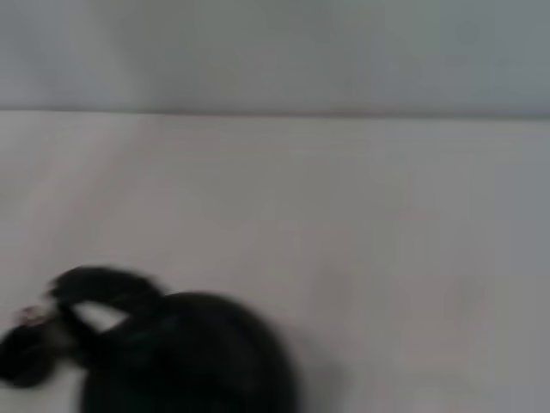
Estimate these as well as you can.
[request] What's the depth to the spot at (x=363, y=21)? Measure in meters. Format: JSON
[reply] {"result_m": 0.470}
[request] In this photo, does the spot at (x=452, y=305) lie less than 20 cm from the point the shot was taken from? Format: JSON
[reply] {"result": false}
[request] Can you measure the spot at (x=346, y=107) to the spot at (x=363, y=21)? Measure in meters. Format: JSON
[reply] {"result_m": 0.102}
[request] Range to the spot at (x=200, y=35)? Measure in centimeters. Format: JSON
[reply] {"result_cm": 54.7}
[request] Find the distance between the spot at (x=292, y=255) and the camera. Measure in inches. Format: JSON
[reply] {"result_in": 17.1}
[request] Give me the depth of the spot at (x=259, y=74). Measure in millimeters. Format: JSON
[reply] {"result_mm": 559}
